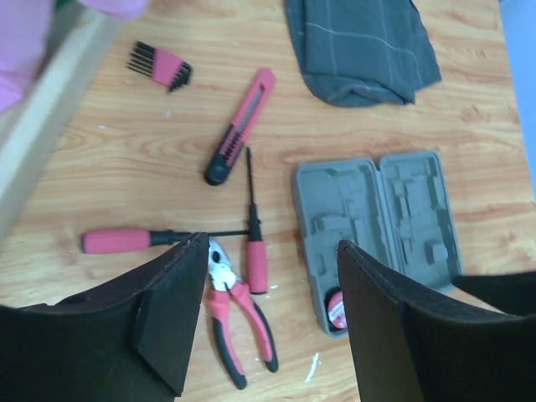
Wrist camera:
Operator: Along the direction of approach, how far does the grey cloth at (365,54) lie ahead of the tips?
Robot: 354mm
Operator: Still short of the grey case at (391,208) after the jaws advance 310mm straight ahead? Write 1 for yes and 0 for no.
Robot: 0
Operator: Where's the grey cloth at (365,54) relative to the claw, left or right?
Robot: Right
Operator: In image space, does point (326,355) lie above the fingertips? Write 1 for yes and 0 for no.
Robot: 0
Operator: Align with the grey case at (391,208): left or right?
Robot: Right
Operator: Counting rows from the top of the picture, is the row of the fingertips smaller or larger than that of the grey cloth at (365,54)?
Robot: Larger
